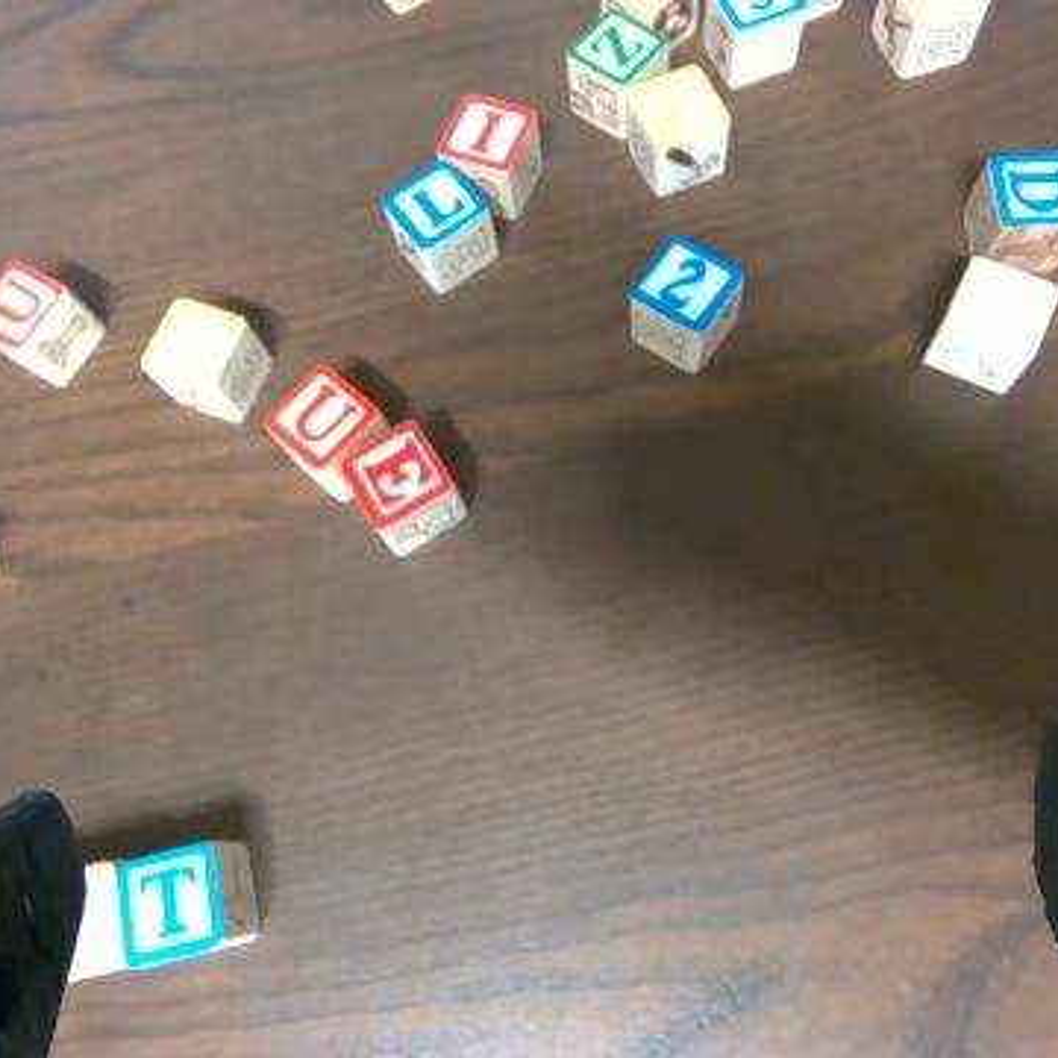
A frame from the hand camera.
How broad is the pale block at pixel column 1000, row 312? Looks like 3.2cm.
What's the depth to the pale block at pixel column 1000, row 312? 31.7cm or so.
